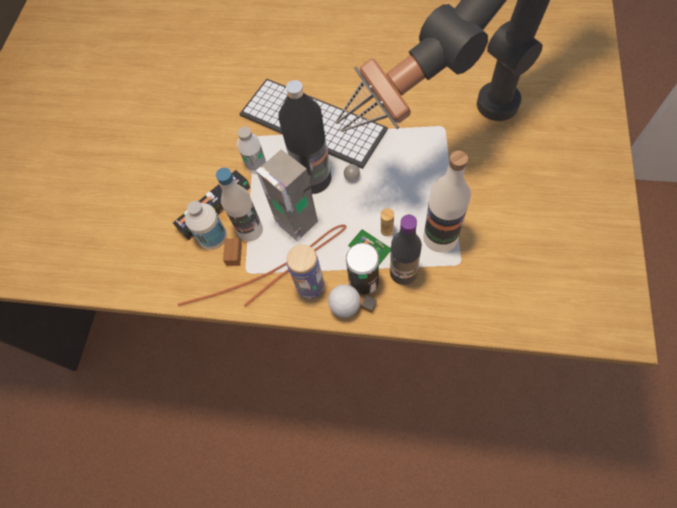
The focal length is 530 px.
**Estimate how far from the lens the jar seen at x=305, y=271 is. No need to be exact. Answer in a sentence.**
The distance from the camera to the jar seen at x=305, y=271 is 100 cm.

**how far away is the can seen at x=363, y=267 from the camera in this shot
No need to be exact. Answer in a sentence.**
The range from the camera to the can seen at x=363, y=267 is 102 cm.

**Depth of the ball seen at x=351, y=173 from the viewer? No need to be exact. Answer in a sentence.**
Relative to the camera, the ball seen at x=351, y=173 sits at a depth of 121 cm.

**Checking: how far is the point at x=241, y=262 from my camera right now? No need to be exact. Answer in a sentence.**
The distance between the camera and the point at x=241, y=262 comes out to 118 cm.

**I'm trying to figure out if the point at x=317, y=289 or the point at x=140, y=427 is closer to the camera. Which? Answer in a sentence.**
From the camera's viewpoint, the closer of the point at x=317, y=289 and the point at x=140, y=427 is the point at x=317, y=289.

**Work out how much farther the point at x=243, y=446 lies from the camera than the point at x=293, y=312 does. No need to be exact. Answer in a sentence.**
The difference in camera distance, the point at x=243, y=446 minus the point at x=293, y=312, is 73 cm.

**When you look at this picture and think about how far things are from the camera, which would you say is nearer, the point at x=350, y=268 or the point at x=323, y=487? Answer in a sentence.**
Between the point at x=350, y=268 and the point at x=323, y=487, the one that comes first in depth is the point at x=350, y=268.

**What is the distance between the camera and the cylinder seen at x=387, y=222? No need to be exact. Answer in a sentence.**
The estimated depth of the cylinder seen at x=387, y=222 from the camera is 111 cm.

